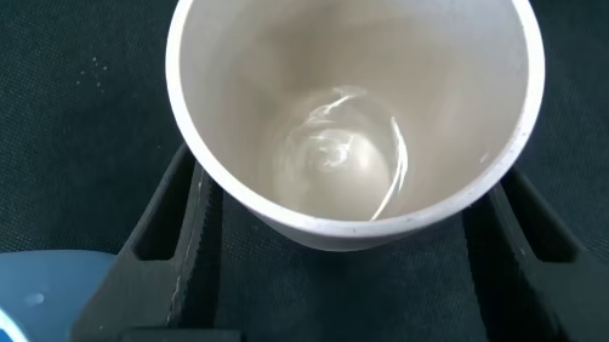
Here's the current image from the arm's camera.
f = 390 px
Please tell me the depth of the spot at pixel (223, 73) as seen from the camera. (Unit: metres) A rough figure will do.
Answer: 0.11 m
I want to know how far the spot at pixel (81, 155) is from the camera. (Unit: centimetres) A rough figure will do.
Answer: 19 cm
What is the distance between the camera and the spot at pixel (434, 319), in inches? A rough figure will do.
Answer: 7 in
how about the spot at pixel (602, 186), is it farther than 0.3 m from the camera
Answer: no
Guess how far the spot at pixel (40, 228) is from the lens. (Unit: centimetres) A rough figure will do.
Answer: 19 cm
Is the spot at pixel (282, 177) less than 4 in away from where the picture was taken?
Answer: no
